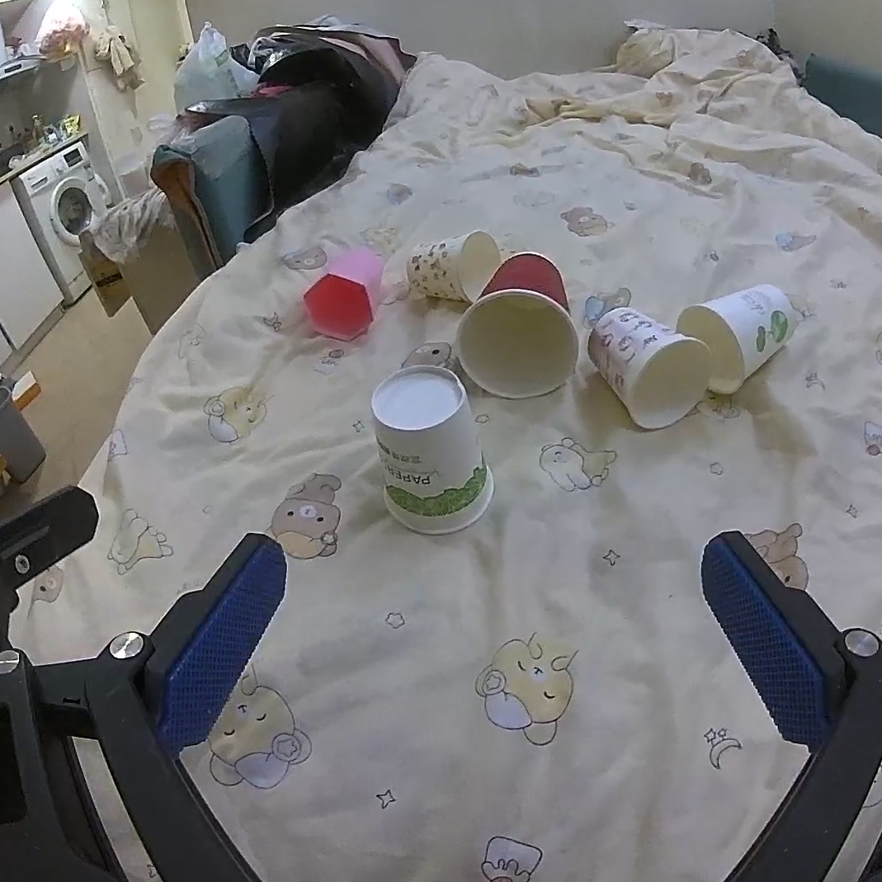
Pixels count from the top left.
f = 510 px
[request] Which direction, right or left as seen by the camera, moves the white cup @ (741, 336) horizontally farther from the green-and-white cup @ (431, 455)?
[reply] right
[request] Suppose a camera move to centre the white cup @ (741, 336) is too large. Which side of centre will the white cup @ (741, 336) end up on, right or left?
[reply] left
